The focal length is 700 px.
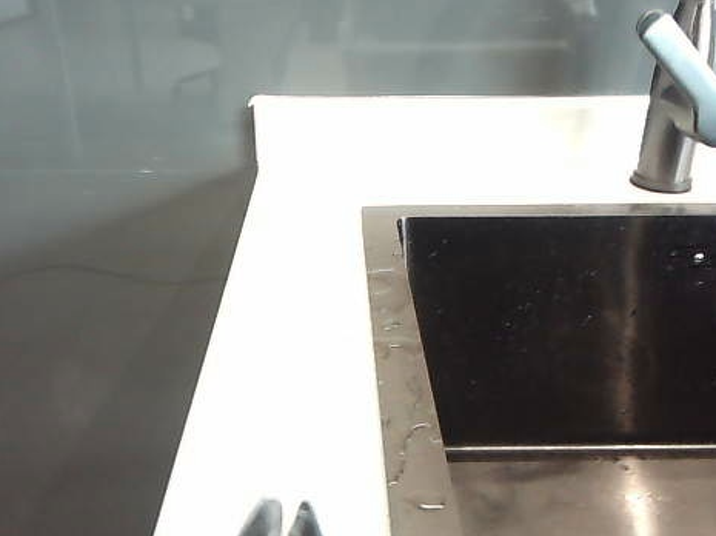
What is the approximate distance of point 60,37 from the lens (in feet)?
1.871

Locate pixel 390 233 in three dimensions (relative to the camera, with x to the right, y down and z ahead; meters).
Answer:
(0.022, -0.023, 0.466)

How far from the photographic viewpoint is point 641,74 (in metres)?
0.599

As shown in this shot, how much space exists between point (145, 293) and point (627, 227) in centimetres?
43.8

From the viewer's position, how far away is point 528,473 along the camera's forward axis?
559mm

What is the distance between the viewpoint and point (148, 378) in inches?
28.33

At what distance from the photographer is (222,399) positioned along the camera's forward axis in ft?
0.967

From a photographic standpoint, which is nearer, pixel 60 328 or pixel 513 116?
pixel 513 116

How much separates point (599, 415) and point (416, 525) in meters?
0.377

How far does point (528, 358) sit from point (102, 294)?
0.404 meters

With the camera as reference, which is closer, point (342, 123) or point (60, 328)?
point (342, 123)

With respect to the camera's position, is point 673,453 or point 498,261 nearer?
point 498,261

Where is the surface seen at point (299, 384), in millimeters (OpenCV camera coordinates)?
(-26, 51, 307)

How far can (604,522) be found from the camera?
1.694 ft

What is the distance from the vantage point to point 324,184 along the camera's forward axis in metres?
0.566

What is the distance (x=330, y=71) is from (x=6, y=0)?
264 millimetres

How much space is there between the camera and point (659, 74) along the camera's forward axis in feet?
1.708

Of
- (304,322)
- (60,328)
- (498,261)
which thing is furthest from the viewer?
(60,328)

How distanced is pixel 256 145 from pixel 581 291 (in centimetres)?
30.0

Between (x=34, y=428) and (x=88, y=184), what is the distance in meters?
0.289

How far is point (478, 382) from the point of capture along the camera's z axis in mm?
549

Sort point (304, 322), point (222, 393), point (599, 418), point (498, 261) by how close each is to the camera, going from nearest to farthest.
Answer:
point (222, 393) → point (304, 322) → point (498, 261) → point (599, 418)

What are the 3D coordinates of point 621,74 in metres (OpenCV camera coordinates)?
(0.226, -0.166, 0.599)
